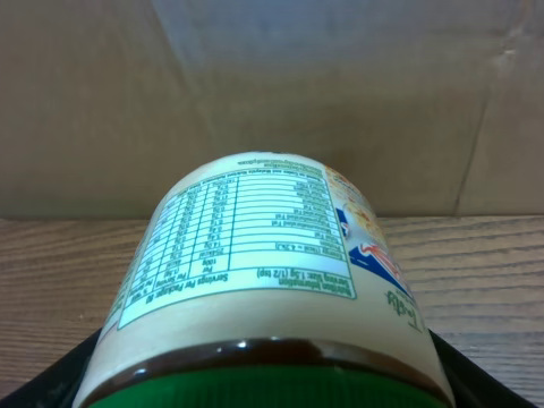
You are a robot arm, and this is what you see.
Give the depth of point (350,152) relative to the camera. 21.7cm
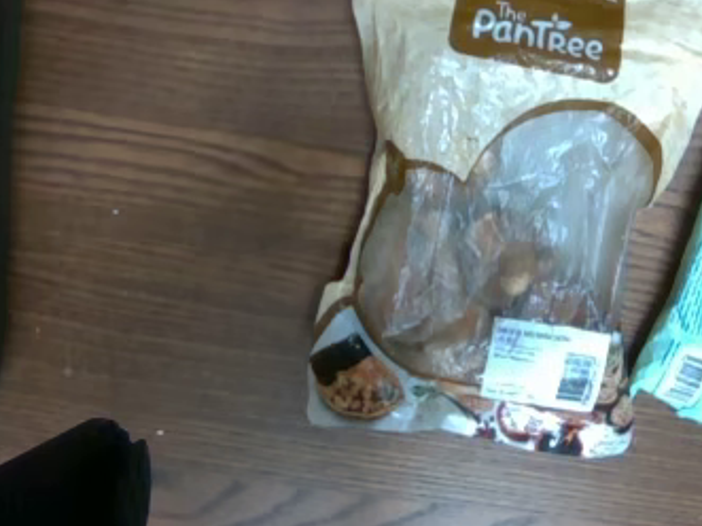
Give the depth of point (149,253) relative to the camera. 33.5cm
